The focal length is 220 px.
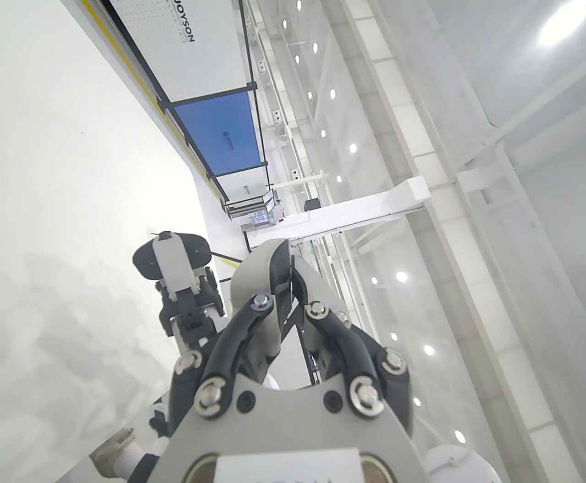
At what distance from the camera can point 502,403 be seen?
2.198 meters

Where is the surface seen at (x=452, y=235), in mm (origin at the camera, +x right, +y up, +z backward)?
(1835, 220, -2307)

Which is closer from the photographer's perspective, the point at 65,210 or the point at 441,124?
the point at 65,210

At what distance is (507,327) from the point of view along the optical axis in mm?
2117

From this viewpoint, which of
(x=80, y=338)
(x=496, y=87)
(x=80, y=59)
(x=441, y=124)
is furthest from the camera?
(x=441, y=124)

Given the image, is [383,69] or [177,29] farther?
[383,69]

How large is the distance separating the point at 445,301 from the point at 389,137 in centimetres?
241.6

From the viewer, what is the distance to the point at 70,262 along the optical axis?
211 millimetres

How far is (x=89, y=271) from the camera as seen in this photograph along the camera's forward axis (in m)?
0.231

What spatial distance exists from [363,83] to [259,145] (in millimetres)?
1890

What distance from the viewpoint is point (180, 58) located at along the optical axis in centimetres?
162.4

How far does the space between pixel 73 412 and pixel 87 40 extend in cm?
51.3

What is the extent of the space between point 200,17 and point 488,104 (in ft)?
8.515

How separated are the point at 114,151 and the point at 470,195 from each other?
3.107 meters

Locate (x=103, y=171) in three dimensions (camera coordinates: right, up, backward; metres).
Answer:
(-0.265, 0.120, -0.292)

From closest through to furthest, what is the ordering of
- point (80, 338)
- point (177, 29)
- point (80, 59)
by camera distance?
point (80, 338)
point (80, 59)
point (177, 29)

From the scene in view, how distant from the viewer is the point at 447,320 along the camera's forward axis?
2.700 metres

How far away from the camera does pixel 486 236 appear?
224.7 cm

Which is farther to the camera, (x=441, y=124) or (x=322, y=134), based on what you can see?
(x=322, y=134)

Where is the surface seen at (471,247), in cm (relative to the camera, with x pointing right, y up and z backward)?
(204.0, 9.2, -229.4)

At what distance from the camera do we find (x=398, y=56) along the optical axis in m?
2.711

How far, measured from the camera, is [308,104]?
15.532 ft

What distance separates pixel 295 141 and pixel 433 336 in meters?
4.857
